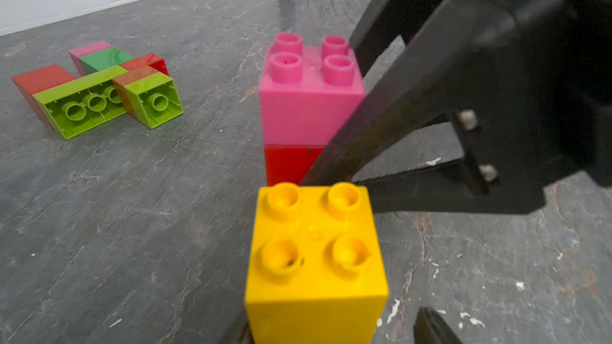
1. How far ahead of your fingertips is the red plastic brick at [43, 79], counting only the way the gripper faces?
0.184 meters ahead.
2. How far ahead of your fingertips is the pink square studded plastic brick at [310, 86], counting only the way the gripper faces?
0.028 meters ahead.
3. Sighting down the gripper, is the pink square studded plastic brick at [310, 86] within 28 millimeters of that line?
no
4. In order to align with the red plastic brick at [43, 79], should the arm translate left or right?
Left, I think.
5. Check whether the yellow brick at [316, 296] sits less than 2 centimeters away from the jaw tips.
no
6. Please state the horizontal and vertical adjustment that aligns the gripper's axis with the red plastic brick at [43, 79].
You'd move 0.240 meters left and 0.034 meters up.
